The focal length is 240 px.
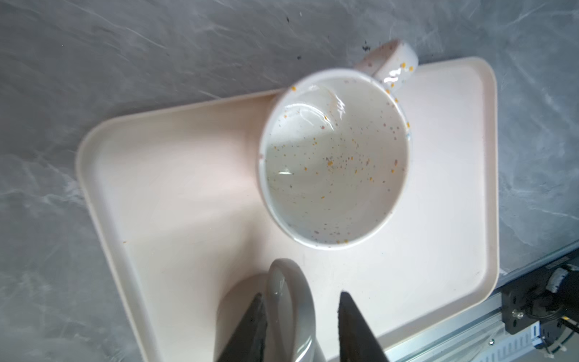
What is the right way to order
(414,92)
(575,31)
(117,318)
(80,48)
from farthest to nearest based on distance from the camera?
(575,31) > (414,92) > (117,318) > (80,48)

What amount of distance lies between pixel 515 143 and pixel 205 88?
1.163 feet

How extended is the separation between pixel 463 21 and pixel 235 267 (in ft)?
1.057

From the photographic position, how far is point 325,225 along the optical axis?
152mm

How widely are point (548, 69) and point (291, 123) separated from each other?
1.079 feet

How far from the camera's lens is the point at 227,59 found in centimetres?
19.3

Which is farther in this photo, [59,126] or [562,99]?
[562,99]

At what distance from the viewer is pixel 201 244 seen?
0.213 meters

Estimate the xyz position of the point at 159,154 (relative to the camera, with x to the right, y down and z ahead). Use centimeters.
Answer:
(-9.9, -1.9, 19.2)

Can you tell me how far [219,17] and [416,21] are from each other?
0.183 metres

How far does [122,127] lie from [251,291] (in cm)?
15.7

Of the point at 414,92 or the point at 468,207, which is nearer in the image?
the point at 414,92

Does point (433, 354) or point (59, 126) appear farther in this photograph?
point (433, 354)

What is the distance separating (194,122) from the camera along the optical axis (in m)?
0.193

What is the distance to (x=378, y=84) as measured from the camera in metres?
0.123

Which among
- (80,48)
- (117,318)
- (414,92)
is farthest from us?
(414,92)

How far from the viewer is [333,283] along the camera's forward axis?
0.252 m

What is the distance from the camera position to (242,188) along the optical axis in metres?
0.212

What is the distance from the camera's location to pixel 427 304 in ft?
0.946

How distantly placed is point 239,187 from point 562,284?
448 millimetres

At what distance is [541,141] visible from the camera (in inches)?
11.43

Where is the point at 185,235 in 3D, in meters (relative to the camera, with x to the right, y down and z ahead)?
(-0.086, 0.041, 0.209)

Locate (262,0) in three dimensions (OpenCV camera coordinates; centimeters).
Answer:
(-2.1, -13.6, 19.1)
